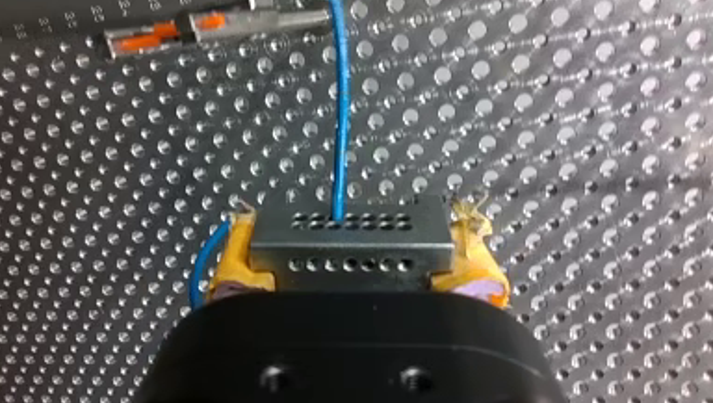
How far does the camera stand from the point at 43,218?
41.3 cm

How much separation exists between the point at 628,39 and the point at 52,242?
0.407 meters

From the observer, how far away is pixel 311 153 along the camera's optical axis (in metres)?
0.357

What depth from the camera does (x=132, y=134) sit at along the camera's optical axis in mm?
376

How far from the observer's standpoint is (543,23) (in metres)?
0.302

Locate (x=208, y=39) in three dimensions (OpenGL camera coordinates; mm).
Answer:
(-89, 98, -340)

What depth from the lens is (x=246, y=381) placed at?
75mm

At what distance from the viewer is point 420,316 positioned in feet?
0.284

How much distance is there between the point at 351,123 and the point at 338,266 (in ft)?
0.755

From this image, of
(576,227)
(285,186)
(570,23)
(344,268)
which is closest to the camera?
(344,268)

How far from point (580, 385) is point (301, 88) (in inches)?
10.33

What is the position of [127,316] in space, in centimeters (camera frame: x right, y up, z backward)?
(-17.9, -9.0, -43.5)

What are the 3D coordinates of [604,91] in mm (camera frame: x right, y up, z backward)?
(134, 59, -304)

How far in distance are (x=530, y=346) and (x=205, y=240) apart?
33.1 centimetres

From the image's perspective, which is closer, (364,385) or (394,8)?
(364,385)

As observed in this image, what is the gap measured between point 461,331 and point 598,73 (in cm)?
26.2

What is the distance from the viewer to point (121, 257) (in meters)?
0.416

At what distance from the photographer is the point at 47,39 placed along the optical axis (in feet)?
1.211

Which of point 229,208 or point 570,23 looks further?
point 229,208

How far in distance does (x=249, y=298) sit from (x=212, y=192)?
0.973 ft

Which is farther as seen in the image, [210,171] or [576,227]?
[210,171]

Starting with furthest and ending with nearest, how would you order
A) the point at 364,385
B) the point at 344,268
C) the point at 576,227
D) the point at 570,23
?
the point at 576,227 > the point at 570,23 > the point at 344,268 > the point at 364,385

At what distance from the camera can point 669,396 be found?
0.353m
